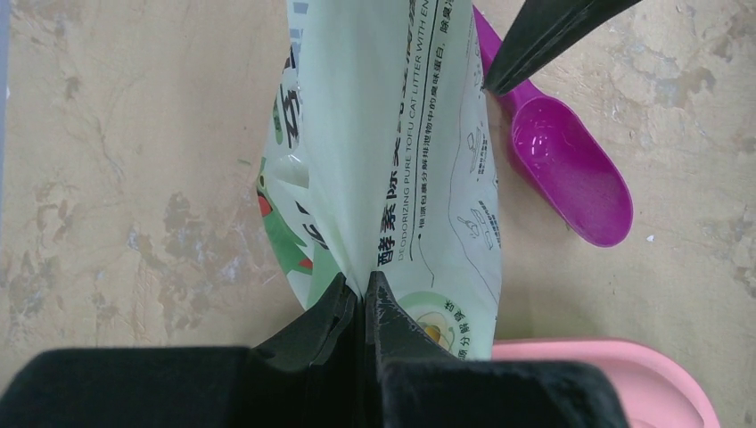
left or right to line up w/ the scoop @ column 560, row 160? Right
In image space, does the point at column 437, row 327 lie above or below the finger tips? Below
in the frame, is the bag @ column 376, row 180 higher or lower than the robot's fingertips Higher
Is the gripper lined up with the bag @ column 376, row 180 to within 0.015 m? No
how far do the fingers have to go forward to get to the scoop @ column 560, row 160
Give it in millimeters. 159 mm
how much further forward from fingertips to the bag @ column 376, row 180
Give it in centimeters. 1.7 cm
